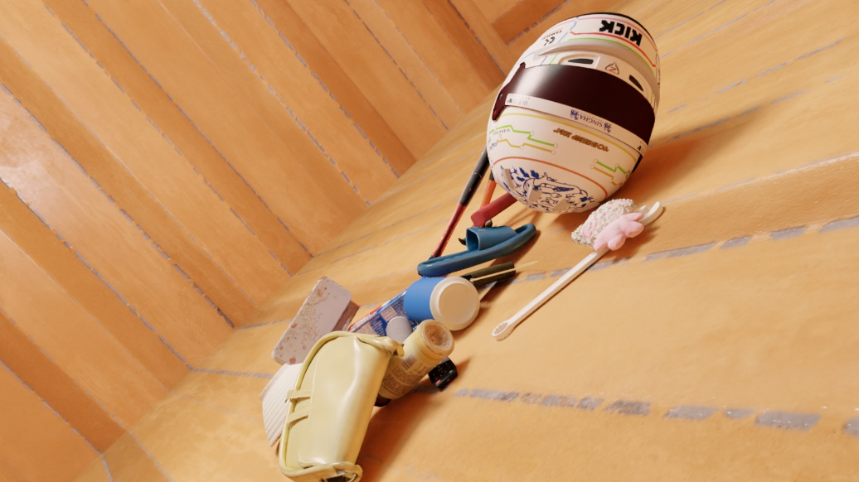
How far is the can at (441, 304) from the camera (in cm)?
117.0
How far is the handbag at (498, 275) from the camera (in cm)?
111.1
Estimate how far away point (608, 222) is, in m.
0.943
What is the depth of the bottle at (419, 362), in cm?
104.3
